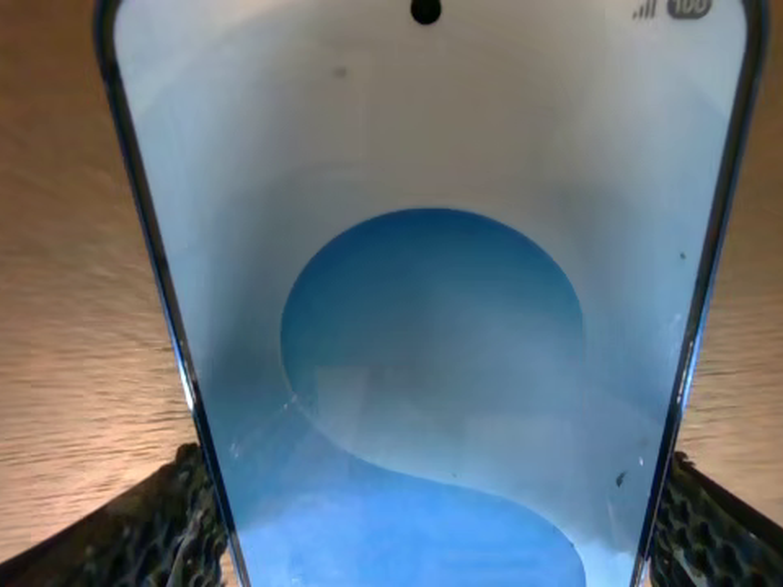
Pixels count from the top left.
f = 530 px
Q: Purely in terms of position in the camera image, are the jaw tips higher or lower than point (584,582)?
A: Higher
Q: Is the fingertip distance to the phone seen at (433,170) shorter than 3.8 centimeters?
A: No
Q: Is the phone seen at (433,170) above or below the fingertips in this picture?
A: Above
